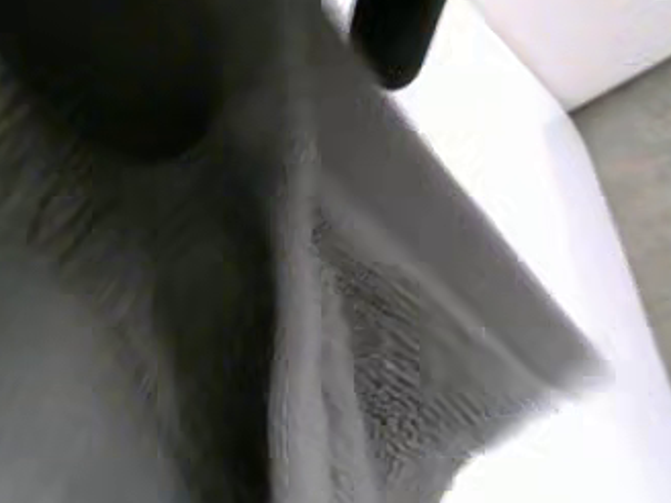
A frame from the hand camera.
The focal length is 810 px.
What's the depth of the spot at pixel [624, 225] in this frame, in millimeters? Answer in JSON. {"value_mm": 730}
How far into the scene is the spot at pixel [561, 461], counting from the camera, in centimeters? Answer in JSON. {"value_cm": 42.0}
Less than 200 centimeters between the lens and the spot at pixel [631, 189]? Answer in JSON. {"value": true}
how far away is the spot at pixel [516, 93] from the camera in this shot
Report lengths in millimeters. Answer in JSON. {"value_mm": 678}
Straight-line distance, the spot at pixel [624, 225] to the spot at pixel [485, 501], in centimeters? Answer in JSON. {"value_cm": 45.3}
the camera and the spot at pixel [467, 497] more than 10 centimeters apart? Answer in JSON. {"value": true}
